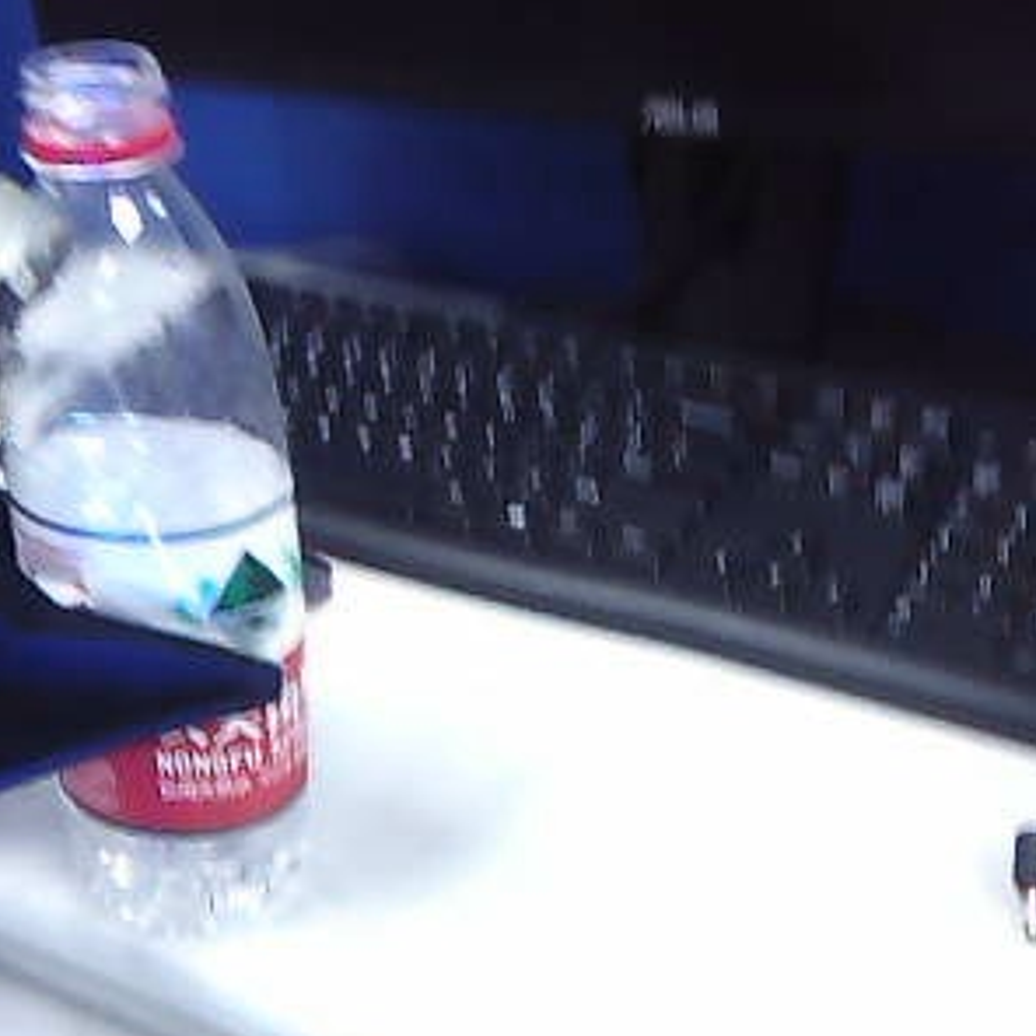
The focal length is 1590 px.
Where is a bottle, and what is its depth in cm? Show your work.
Location: (148, 474)
Edge pixels: (12, 504), (290, 467)
Size in the image = √((290 - 12)² + (504 - 467)²) = 280 px
Actual size ≈ 6.5 cm
Distance from the camera = focal length × actual size / size in the image = 1590 × 6.5 / 280 = 36.9 cm
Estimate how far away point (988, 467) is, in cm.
55.0
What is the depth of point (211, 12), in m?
0.653
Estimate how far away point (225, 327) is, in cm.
34.6
